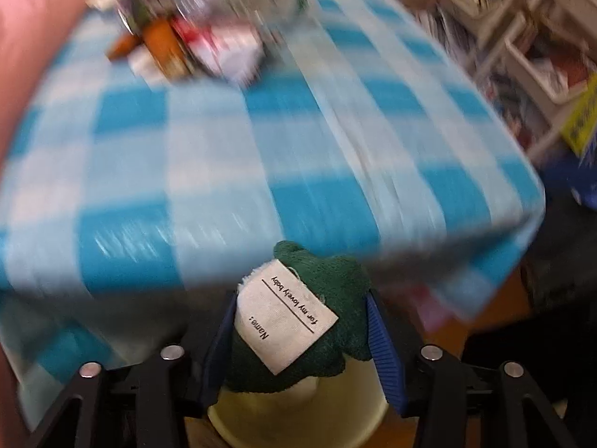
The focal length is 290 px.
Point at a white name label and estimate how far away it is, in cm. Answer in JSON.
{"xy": [286, 317], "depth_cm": 9.4}
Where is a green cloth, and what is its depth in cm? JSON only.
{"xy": [331, 317], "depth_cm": 9.5}
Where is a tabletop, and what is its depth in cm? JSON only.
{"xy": [226, 160], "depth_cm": 17.0}
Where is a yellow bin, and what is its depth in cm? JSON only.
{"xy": [297, 431], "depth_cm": 34.4}
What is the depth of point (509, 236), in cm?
24.0
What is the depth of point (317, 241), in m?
0.159
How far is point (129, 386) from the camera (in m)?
0.060
